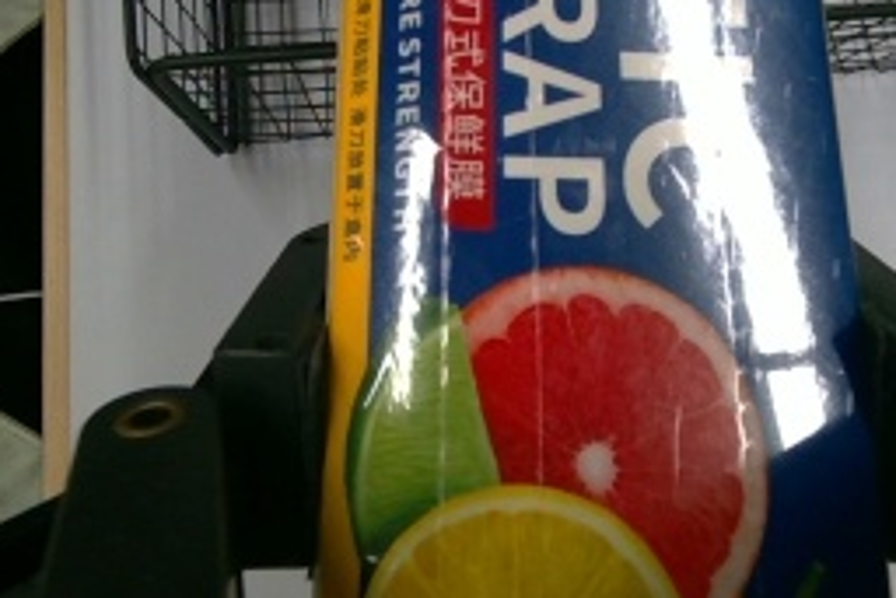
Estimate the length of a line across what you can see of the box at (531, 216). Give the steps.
Real size ≈ 4.6 cm
Edge pixels: (334, 216), (845, 216)
Size in the image = 845 − 334 = 511 px
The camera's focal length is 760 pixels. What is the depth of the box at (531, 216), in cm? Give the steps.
Depth = focal length × real size / size in the image = 760 × 4.6 / 511 = 6.8 cm
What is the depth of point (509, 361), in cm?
6.4
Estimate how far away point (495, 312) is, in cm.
6.5
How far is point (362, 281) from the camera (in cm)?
6.7
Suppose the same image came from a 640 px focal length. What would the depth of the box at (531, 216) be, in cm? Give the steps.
Depth = focal length × real size / size in the image = 640 × 4.6 / 511 = 5.8 cm
